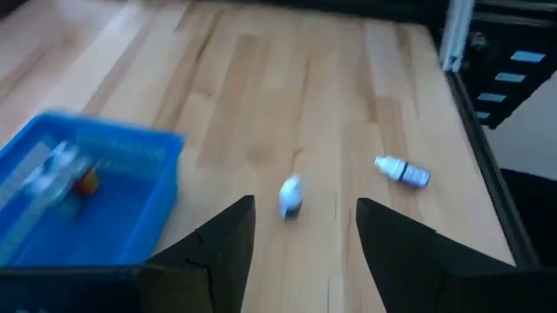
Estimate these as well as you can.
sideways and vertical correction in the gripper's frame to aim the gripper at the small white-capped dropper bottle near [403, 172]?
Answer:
Right 99 millimeters / down 42 millimeters.
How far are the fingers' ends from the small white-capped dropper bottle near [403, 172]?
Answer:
About 174 millimeters.
